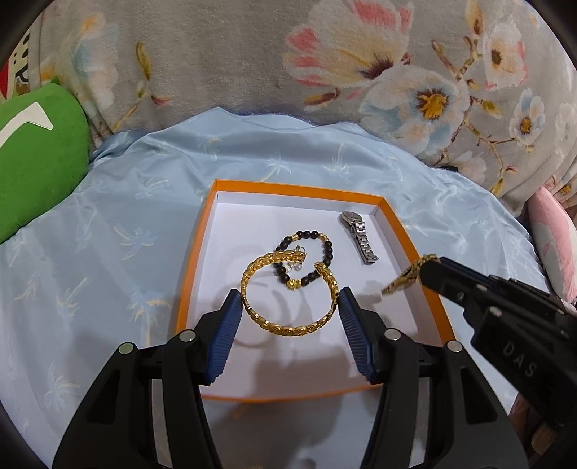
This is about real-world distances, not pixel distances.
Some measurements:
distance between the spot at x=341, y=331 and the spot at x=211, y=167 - 24.2 centimeters
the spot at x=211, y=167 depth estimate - 26.7 centimeters
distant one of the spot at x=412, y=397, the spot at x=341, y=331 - the spot at x=341, y=331
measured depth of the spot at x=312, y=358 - 14.3 centimeters
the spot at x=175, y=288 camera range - 15.9 centimeters
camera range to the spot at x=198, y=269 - 17.2 centimeters
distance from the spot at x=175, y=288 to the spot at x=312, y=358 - 12.0 centimeters
